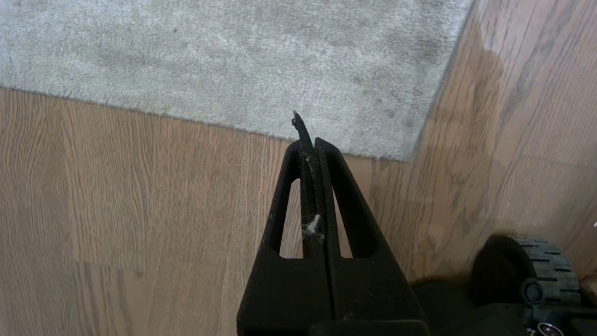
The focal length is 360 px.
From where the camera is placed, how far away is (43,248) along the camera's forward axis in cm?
57.9

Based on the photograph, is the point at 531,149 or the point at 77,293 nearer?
the point at 531,149

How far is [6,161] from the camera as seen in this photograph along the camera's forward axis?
51.2 cm

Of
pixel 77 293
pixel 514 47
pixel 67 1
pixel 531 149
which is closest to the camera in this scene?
pixel 67 1

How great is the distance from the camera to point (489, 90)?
18.69 inches

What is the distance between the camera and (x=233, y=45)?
17.17 inches

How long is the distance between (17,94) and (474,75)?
24.11 inches

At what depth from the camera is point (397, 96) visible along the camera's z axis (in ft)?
1.512

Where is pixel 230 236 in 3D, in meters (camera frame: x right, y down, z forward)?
(-0.109, 0.110, 0.559)

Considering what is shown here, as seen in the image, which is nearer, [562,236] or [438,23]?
[438,23]

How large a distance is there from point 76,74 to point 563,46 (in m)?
0.619

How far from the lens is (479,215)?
1.811 feet

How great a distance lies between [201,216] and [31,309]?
41.7cm

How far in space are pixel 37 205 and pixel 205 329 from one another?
1.170 feet

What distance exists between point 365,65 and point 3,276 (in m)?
0.716

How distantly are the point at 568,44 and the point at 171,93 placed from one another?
1.654 feet

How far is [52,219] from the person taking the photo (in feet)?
1.813

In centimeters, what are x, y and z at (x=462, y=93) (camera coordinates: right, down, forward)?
(21.5, -9.8, 47.7)

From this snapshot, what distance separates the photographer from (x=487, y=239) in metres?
0.570

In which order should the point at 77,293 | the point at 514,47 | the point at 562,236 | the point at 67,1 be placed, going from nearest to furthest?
the point at 67,1, the point at 514,47, the point at 562,236, the point at 77,293

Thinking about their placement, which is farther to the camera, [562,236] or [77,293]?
[77,293]

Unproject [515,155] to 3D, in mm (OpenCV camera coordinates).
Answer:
(305, -18, 512)

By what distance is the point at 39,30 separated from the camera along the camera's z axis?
0.424 meters
